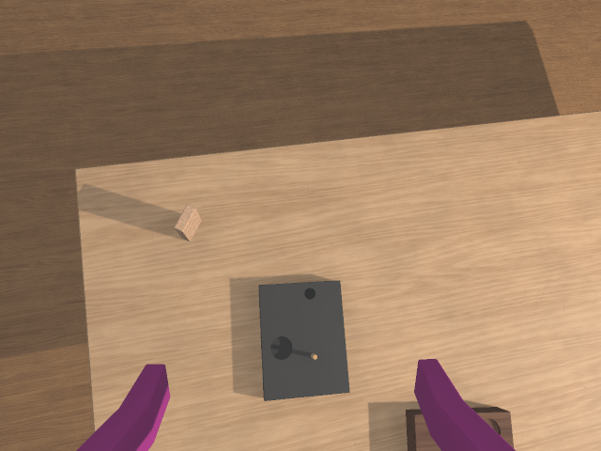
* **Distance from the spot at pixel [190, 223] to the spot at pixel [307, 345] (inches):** 8.0
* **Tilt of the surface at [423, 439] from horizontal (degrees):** 0
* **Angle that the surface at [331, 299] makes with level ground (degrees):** 0
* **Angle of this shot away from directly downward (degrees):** 15
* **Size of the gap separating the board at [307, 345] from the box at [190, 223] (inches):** 4.1
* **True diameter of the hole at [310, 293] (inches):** 0.6
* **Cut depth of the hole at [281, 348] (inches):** 0.3
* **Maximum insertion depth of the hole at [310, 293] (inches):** 0.4
